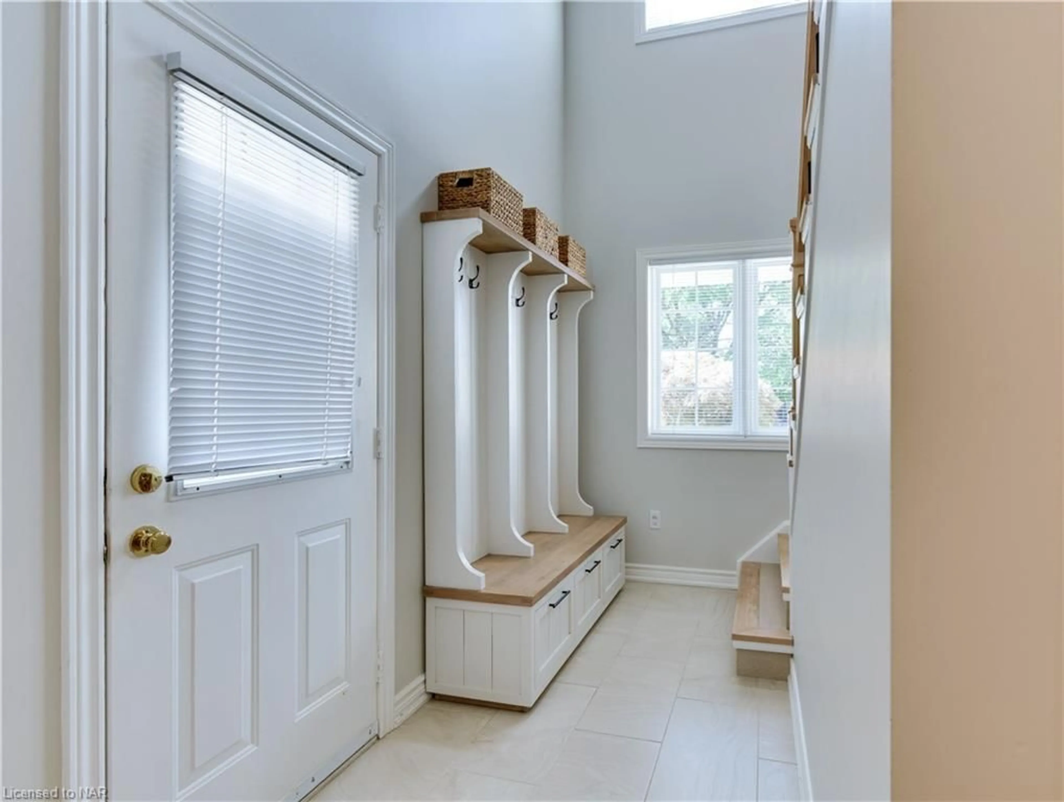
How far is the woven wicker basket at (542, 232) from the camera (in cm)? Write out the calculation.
Endpoints: (524, 208), (557, 257)
True size ≈ 29.2 cm
Size in pixels = sqrt((557 - 524)^2 + (257 - 208)^2) = 59 px
Focal length ≈ 640 px
Distance from the camera = focal length * true size / size in pixels = 640 * 29.2 / 59 = 316.7 cm
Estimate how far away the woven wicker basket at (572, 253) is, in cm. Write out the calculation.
Endpoints: (559, 235), (584, 276)
True size ≈ 28.9 cm
Size in pixels = sqrt((584 - 559)^2 + (276 - 235)^2) = 48 px
Distance from the camera = focal length * true size / size in pixels = 640 * 28.9 / 48 = 385.3 cm
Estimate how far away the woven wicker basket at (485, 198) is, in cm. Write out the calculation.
Endpoints: (436, 180), (523, 206)
True size ≈ 36.4 cm
Size in pixels = sqrt((523 - 436)^2 + (206 - 180)^2) = 91 px
Distance from the camera = focal length * true size / size in pixels = 640 * 36.4 / 91 = 256.0 cm
